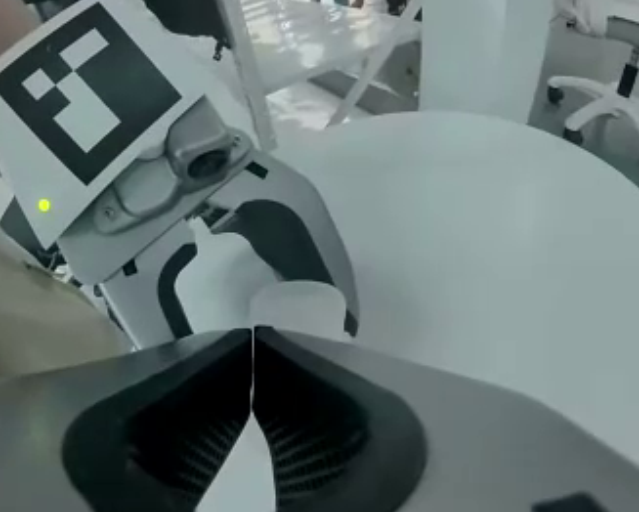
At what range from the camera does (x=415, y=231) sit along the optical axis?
26.7 centimetres

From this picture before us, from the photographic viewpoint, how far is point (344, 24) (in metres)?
0.71

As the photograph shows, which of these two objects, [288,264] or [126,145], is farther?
[288,264]

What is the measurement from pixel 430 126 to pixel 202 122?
0.29 m

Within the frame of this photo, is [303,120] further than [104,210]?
Yes

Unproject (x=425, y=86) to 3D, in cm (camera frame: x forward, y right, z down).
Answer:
(67.5, 28.8, -41.2)

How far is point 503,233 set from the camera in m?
0.25

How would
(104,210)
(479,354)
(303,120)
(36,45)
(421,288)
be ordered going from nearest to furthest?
(36,45)
(104,210)
(479,354)
(421,288)
(303,120)

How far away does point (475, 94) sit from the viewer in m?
0.57

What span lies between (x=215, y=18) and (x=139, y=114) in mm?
472

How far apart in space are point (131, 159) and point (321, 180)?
0.23m

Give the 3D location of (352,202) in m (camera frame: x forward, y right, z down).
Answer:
(0.289, 0.033, -0.051)

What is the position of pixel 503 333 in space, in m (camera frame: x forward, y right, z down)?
(0.214, 0.135, 0.060)

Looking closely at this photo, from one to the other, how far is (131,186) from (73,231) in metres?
0.04

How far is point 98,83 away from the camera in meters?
0.07

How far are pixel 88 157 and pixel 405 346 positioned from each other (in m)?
0.22

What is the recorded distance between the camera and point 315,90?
1449 millimetres

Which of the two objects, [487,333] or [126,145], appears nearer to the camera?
[126,145]

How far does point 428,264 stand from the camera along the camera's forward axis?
252 millimetres

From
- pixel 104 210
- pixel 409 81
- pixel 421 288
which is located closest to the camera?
pixel 104 210

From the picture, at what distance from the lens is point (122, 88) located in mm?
77

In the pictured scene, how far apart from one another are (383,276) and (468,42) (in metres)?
0.57

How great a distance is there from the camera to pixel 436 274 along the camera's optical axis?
24.7 centimetres
